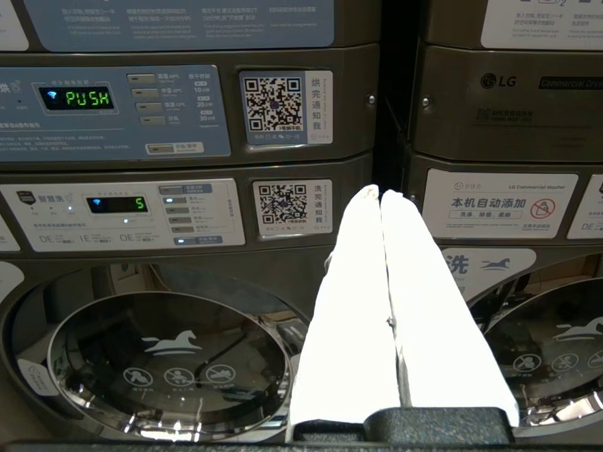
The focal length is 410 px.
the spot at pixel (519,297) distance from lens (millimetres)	647
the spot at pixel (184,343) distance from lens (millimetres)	745
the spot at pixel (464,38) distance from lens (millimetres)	420
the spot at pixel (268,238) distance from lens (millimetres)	584
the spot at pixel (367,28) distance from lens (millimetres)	434
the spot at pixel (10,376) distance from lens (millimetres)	833
